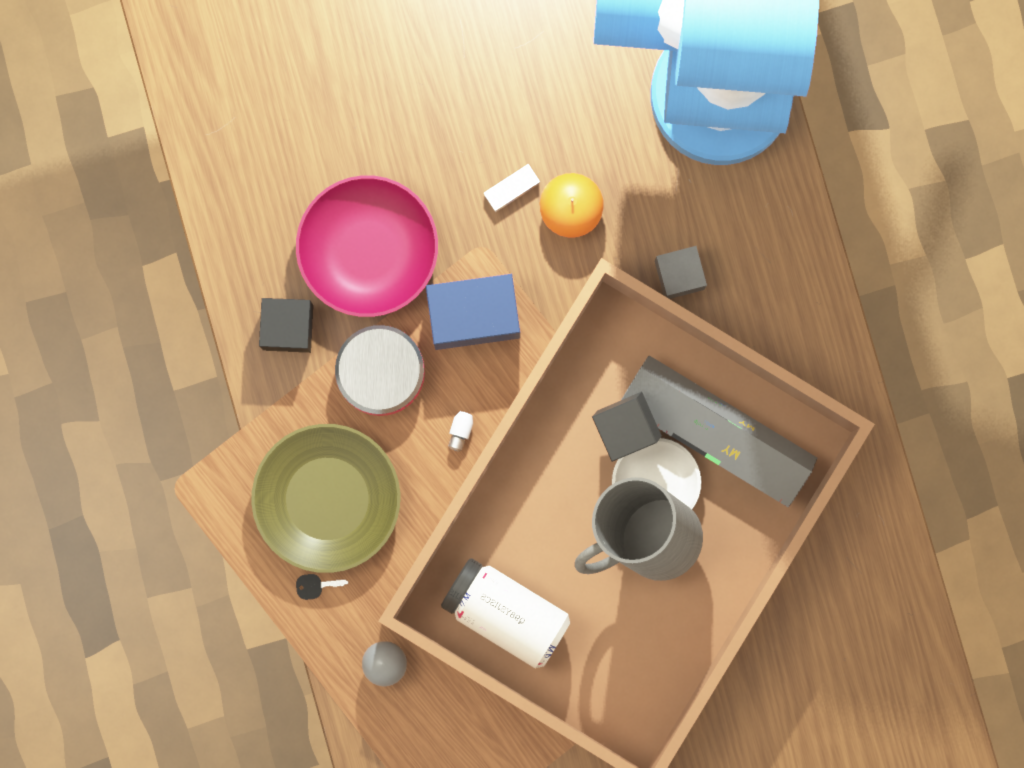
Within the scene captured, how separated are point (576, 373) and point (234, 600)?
1.054m

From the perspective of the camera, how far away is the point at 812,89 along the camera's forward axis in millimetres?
3750

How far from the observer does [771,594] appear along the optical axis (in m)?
2.685

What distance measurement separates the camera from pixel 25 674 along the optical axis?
12.106 ft

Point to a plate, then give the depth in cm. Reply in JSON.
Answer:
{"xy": [325, 498], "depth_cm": 276.3}

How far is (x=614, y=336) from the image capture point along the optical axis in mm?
2777

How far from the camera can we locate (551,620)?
8.858 feet

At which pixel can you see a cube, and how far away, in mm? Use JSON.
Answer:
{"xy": [626, 426], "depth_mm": 2688}

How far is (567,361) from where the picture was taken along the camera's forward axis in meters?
2.775

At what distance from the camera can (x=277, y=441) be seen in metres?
2.772

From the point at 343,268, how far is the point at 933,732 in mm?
720

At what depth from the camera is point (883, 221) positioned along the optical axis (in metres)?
3.736

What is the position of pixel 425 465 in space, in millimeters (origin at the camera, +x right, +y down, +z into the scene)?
(-83, 78, 2770)

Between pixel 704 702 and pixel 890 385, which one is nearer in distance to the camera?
pixel 704 702

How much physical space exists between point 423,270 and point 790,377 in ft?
1.204

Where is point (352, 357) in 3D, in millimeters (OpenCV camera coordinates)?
(-152, -25, 2743)

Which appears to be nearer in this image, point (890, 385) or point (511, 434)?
point (511, 434)

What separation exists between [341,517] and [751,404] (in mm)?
409
